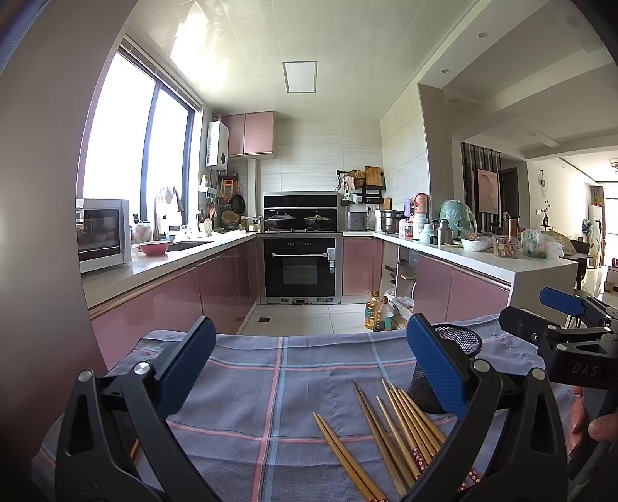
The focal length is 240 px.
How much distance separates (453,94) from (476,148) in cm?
157.7

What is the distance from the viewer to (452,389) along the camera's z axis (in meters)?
0.064

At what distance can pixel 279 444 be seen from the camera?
0.194 meters

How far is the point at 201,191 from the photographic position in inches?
86.67

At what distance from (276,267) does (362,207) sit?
1.309m

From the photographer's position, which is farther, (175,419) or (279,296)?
(279,296)

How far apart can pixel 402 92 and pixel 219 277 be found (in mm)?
2407

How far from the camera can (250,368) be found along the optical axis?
34.3 cm

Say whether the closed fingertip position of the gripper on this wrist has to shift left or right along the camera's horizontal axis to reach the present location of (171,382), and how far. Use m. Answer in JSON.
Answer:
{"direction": "left", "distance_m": 0.050}

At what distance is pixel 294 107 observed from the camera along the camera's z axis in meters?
2.464

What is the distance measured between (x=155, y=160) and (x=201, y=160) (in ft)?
2.201

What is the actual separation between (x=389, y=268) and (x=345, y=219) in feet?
2.773

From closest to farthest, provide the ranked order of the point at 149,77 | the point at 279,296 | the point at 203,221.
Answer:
1. the point at 149,77
2. the point at 203,221
3. the point at 279,296

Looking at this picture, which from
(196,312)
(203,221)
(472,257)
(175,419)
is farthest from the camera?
(203,221)

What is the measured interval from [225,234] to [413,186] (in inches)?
72.72

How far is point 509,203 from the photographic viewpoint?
3.062 metres

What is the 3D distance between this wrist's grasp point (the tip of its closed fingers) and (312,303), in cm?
247.3

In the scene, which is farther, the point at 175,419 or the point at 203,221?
the point at 203,221

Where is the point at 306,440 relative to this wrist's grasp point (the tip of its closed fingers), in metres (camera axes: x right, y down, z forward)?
(-0.005, 0.178, 0.071)

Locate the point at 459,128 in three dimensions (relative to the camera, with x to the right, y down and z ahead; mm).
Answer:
(2105, -1723, 2552)

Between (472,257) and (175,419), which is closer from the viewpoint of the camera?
(175,419)

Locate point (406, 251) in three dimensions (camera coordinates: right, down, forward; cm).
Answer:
(72.8, 1.0, 170.7)

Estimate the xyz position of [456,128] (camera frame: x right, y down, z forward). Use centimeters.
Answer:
(208.5, -173.3, 259.5)

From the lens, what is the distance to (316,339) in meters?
0.429

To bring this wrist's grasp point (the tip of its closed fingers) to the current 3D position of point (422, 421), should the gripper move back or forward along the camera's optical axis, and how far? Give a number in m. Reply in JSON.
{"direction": "forward", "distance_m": 0.081}

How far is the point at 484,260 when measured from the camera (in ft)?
2.533

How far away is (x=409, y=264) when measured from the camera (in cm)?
170.0
